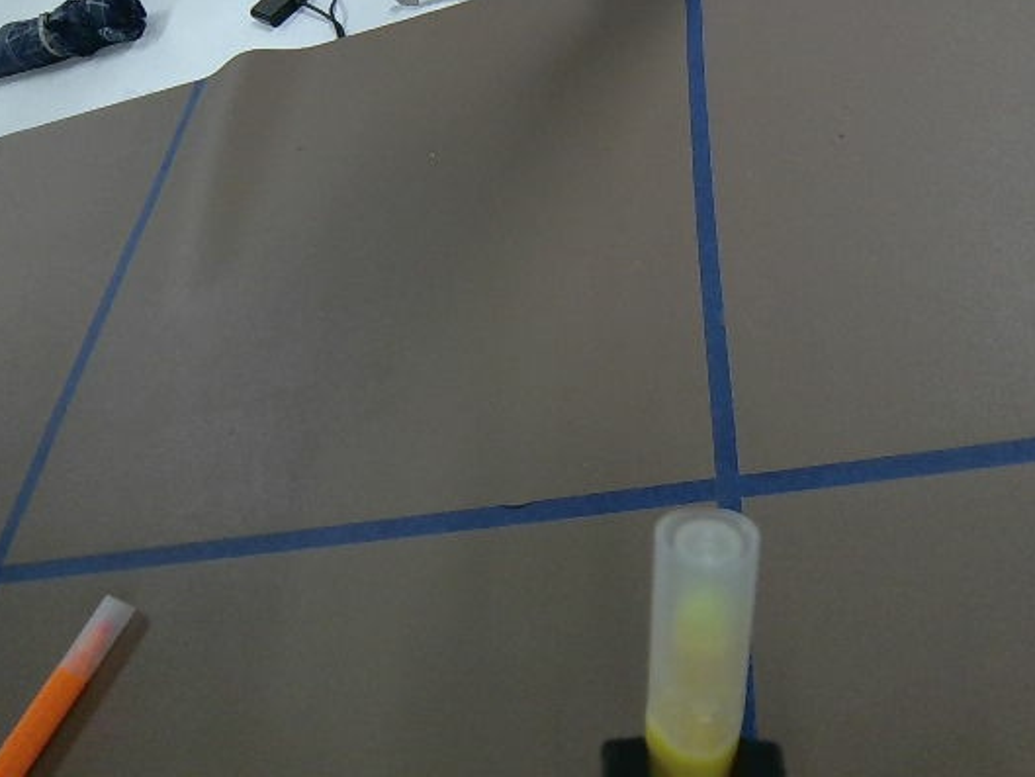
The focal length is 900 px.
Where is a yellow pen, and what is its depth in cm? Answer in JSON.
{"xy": [703, 662], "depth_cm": 15.9}
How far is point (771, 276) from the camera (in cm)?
42.9
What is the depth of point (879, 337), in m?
0.393
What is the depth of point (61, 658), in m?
0.432
